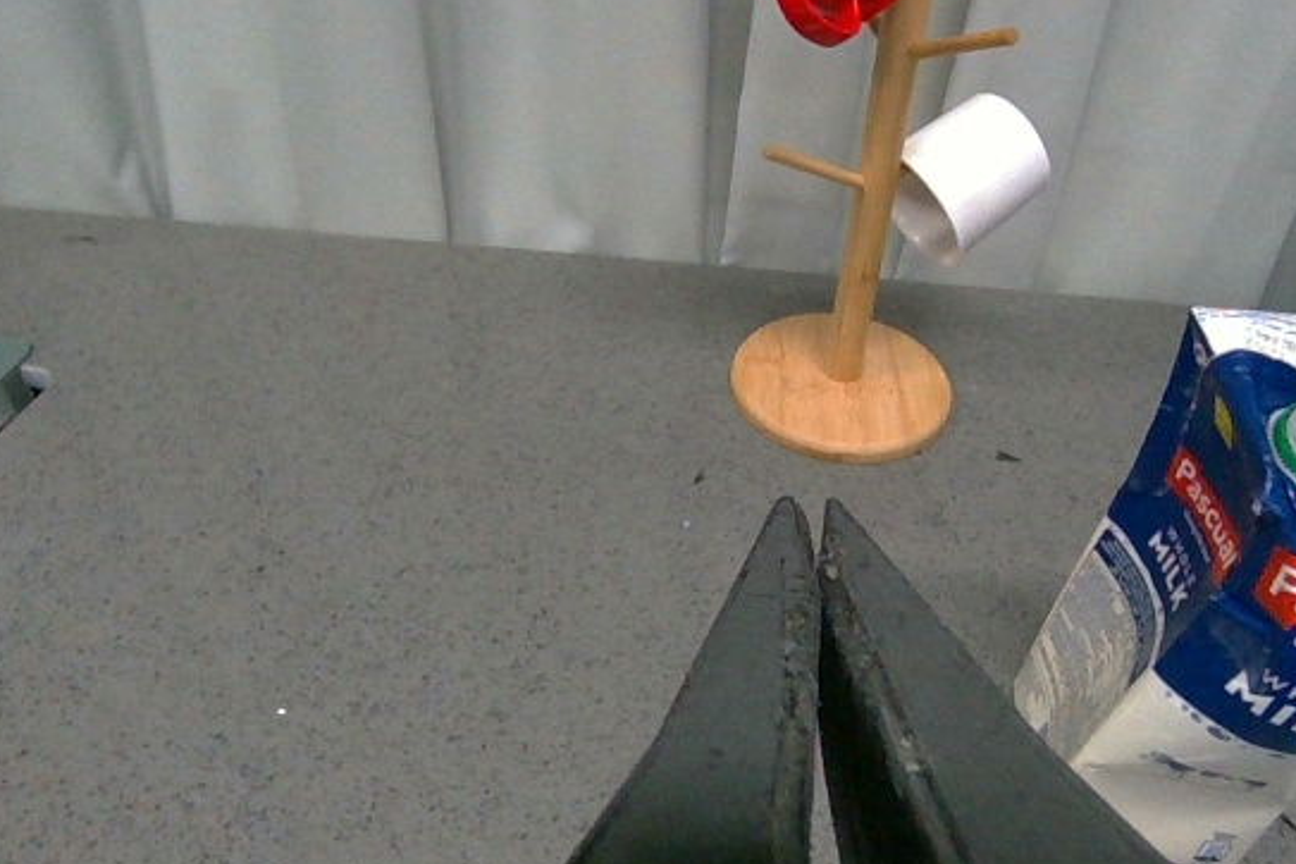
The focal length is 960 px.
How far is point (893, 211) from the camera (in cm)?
53.7
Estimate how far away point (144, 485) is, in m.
0.466
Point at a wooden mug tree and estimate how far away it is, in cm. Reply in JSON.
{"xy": [838, 385], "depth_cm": 55.1}
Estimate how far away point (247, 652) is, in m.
0.391
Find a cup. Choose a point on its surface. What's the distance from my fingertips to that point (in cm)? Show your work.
Where the fingertips would meet: pixel (805, 532), depth ≈ 10.2 cm
Cup: pixel (977, 163), depth ≈ 47.5 cm
Forward = object depth - fingertip depth = 47.5 - 10.2 = 37.3 cm
Right of the fingertips ≈ 12.4 cm
Down from the fingertips ≈ -11.6 cm
Straight-line distance = √(forward² + right² + down²) = √(37.3² + 12.4² + (-11.6)²) = 41.0 cm
